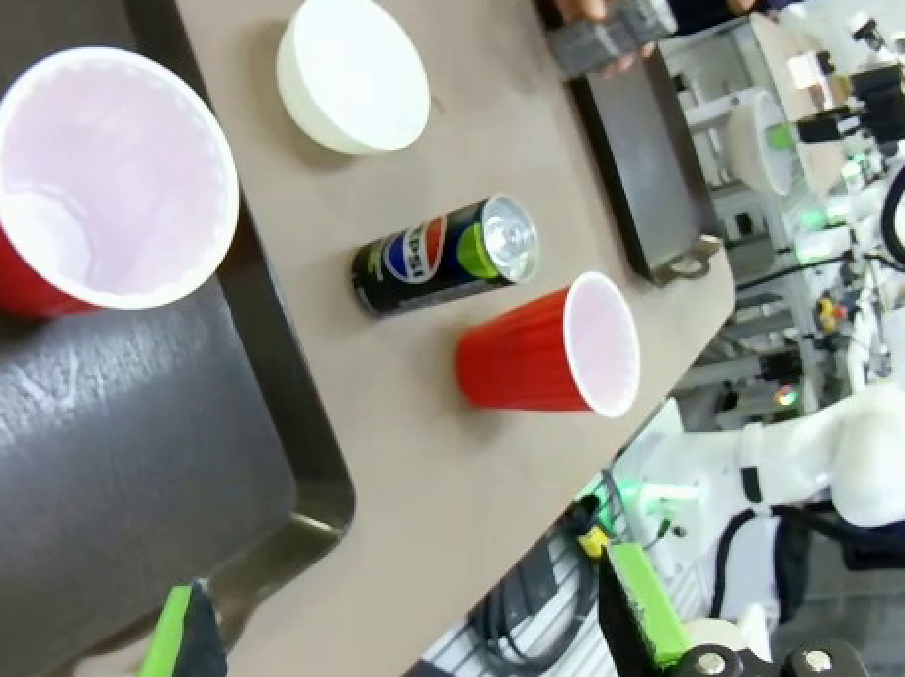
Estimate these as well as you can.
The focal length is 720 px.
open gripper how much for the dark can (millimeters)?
48 mm
